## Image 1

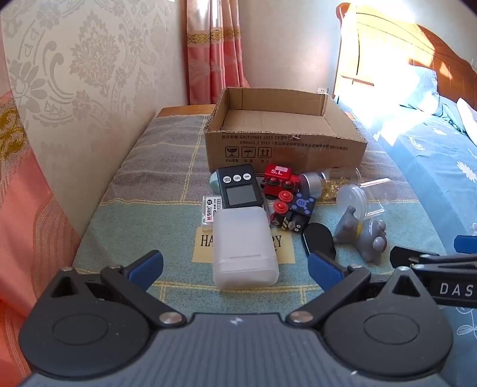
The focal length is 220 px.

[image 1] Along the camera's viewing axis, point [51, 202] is 20.5 centimetres out.
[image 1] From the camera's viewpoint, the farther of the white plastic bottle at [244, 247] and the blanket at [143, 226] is the blanket.
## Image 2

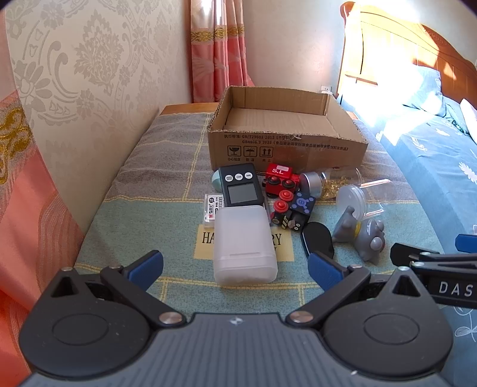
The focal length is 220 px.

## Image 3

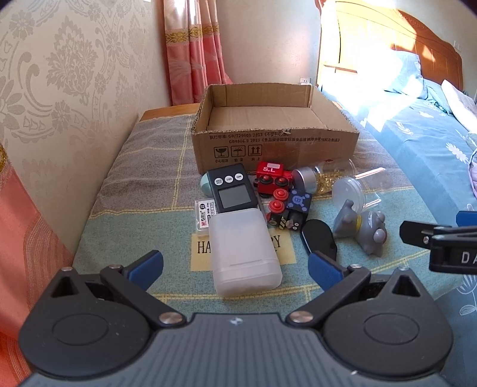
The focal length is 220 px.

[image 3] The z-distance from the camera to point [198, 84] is 89.4 centimetres.
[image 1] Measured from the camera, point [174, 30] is 62.5 centimetres away.
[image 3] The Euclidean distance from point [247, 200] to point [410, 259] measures 24.0 centimetres.
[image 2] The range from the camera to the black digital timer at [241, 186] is 30.2 centimetres.
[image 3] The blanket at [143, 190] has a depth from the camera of 32.4 centimetres.
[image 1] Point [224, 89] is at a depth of 46.1 centimetres.
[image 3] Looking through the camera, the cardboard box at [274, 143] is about 30.3 centimetres away.
